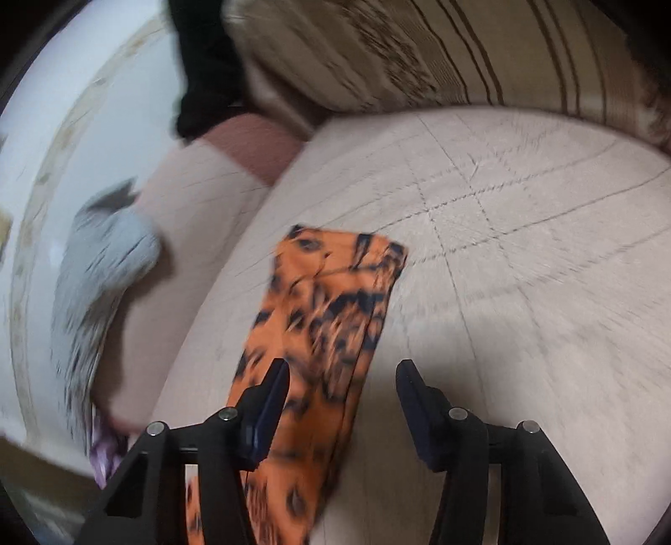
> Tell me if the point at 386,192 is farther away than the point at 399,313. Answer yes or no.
Yes
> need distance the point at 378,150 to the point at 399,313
About 20.7 centimetres
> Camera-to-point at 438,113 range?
About 21.6 centimetres
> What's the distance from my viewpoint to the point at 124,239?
About 30.4 centimetres
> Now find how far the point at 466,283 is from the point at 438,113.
About 21.6 centimetres
